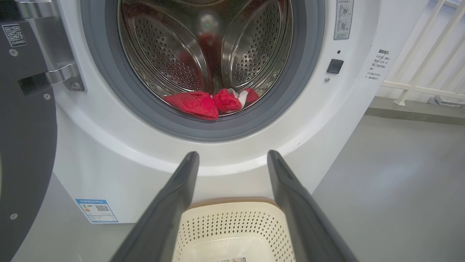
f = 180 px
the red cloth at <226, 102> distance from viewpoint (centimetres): 37.0
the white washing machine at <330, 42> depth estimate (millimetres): 250
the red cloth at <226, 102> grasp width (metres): 0.043
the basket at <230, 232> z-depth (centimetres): 49.5
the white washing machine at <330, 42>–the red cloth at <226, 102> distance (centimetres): 20.4
